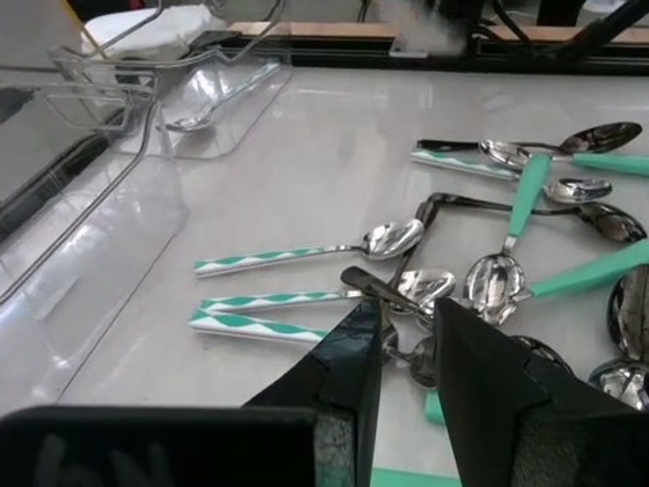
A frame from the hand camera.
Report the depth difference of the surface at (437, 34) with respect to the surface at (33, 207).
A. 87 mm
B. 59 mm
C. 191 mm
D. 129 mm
D. 129 mm
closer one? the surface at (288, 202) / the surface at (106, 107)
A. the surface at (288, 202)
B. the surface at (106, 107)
A. the surface at (288, 202)
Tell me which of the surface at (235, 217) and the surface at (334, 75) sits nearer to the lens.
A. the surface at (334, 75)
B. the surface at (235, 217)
B. the surface at (235, 217)
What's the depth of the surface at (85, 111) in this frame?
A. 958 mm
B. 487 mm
B. 487 mm
